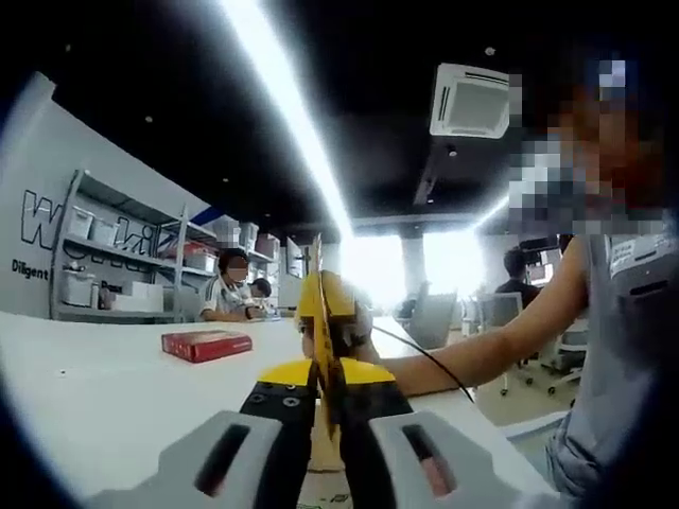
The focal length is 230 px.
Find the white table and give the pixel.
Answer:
(96, 393)

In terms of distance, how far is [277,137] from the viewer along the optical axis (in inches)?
95.14

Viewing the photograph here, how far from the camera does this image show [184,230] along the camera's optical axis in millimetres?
2284

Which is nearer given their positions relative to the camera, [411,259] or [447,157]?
[447,157]

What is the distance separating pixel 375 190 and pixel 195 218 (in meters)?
3.207

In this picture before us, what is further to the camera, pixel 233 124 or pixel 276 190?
pixel 276 190

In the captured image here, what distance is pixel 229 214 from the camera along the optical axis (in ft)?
14.127

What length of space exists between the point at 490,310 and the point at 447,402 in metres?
1.587

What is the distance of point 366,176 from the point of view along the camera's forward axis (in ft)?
11.056

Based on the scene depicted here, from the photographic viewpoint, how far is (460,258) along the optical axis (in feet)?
14.717

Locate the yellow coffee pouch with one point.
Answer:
(317, 309)

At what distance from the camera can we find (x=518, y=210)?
3.509m

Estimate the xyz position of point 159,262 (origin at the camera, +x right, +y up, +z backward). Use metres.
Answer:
(-1.951, -0.055, -1.933)

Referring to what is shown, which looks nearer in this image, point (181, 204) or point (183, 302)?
point (183, 302)

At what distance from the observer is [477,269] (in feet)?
14.020

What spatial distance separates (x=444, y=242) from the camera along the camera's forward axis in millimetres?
4708

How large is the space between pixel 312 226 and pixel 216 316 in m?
3.915

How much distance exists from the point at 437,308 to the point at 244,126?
8.663 ft

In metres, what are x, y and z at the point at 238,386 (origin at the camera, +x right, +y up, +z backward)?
(-0.175, -0.233, -0.329)
